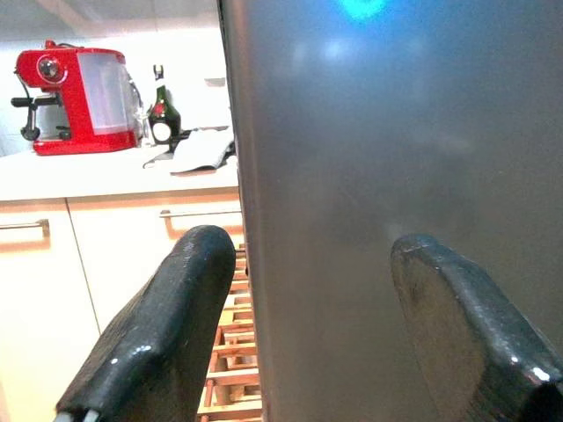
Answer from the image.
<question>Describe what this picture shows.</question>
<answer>Two black gripper fingers reach into a kitchen scene with a large grey panel on the right and, on the left, a white counter holding a red appliance, a green bottle and a cloth, with a wooden rack below.</answer>
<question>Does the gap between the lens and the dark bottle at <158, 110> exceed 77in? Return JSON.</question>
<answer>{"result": false}</answer>
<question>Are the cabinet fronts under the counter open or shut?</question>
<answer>The cabinet fronts are shut.</answer>
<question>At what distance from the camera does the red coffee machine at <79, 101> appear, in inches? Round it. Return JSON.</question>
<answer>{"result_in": 38}</answer>
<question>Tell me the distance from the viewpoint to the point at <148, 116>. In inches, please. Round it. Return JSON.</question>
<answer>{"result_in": 42}</answer>
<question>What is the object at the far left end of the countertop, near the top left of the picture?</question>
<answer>A red coffee machine</answer>
